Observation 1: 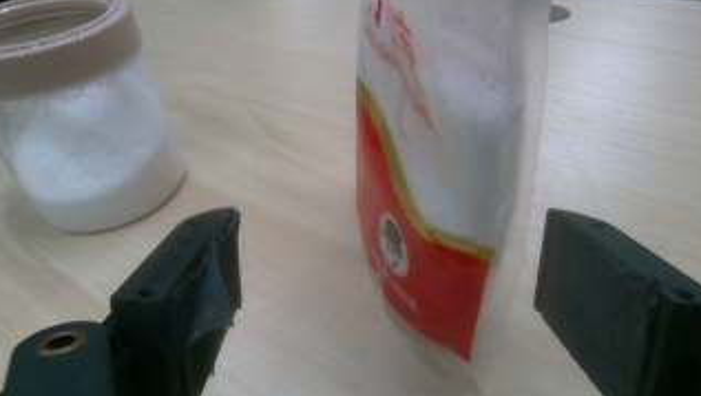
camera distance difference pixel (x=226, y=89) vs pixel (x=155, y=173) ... 0.117 meters
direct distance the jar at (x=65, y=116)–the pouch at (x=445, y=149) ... 0.163 meters
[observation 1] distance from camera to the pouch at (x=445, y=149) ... 0.117 meters
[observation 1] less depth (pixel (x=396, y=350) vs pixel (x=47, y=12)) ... Pixel (x=396, y=350)
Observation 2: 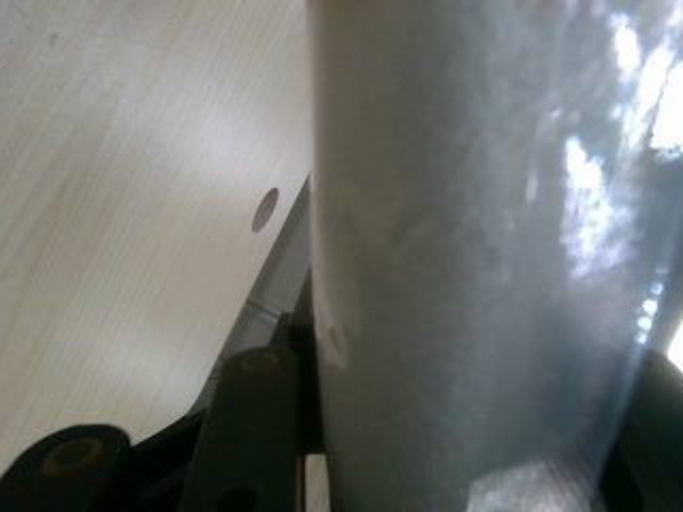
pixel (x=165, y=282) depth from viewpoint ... 0.349 meters
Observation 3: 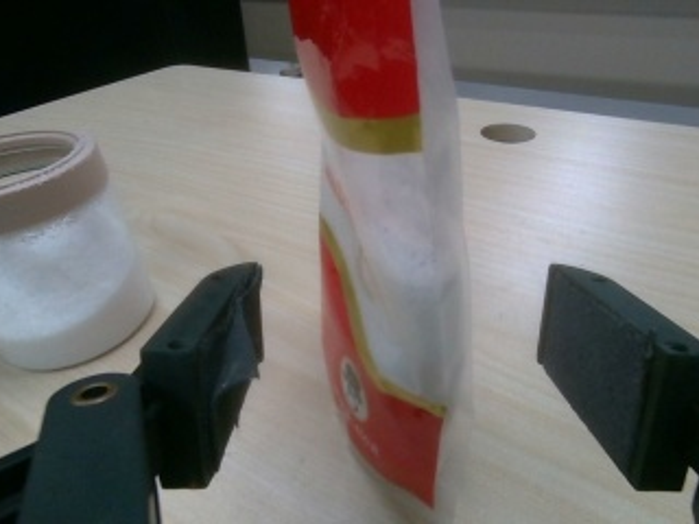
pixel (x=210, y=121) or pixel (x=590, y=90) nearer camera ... Pixel (x=210, y=121)
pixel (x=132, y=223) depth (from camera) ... 0.344 meters
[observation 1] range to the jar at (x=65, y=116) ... 0.196 meters
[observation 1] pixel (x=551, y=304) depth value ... 0.096 meters
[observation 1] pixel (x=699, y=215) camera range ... 0.216 meters
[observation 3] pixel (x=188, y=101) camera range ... 0.574 meters
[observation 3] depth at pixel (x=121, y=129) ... 0.507 meters
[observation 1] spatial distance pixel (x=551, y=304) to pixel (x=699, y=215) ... 0.168 meters
